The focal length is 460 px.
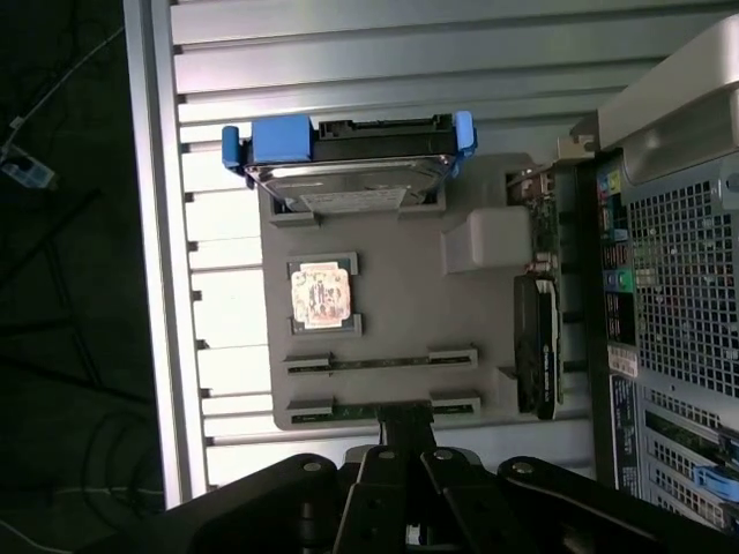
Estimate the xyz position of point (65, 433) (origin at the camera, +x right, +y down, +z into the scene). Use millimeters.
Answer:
(-797, 397, 1181)

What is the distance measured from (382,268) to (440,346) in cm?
7.5

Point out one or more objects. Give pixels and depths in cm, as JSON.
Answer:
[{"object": "processor", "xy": [320, 294], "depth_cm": 33.9}, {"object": "hard drive", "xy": [345, 172], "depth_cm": 21.3}, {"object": "computer case", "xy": [681, 290], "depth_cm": 26.0}, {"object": "expansion card", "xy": [538, 346], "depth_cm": 28.4}, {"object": "grey tray", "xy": [393, 266], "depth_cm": 35.0}]

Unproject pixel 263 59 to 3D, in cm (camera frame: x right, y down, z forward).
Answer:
(-8.4, -17.9, 36.2)

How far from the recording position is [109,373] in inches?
45.56

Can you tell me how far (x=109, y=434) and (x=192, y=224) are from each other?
41.83 inches

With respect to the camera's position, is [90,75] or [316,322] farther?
[90,75]

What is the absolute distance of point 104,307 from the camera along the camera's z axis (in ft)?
3.79

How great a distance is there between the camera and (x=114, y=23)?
1.16m

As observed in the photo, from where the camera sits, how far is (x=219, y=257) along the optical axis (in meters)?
0.36

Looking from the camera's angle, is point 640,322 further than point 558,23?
No

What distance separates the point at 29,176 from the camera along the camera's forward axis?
3.827ft

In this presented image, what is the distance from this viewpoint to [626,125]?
0.900 feet

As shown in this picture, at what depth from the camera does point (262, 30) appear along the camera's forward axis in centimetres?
36.1

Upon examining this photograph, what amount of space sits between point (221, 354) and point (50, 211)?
1.11 meters

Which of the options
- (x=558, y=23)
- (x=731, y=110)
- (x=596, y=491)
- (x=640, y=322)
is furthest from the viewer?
(x=558, y=23)

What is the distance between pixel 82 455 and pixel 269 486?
4.523 ft

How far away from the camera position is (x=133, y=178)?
1.15 meters
